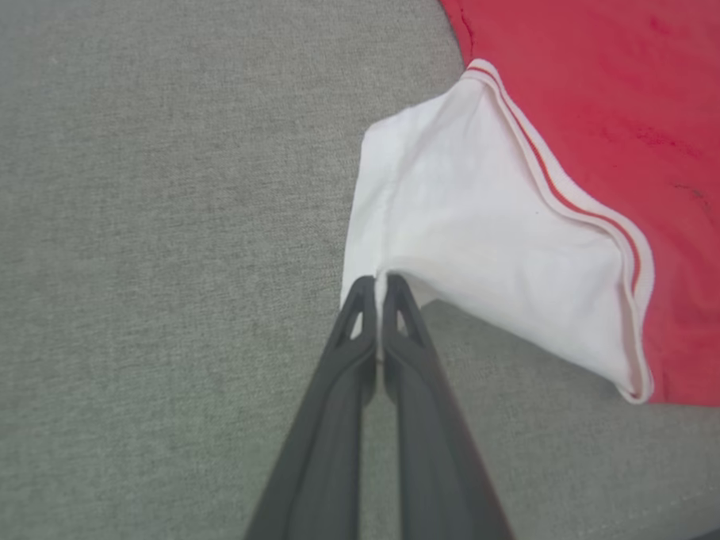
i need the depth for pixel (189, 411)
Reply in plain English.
The depth is 13.9 centimeters.
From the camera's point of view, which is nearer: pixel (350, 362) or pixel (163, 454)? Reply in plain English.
I'd say pixel (350, 362).
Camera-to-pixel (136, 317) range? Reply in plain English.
The depth is 14.9 centimeters.
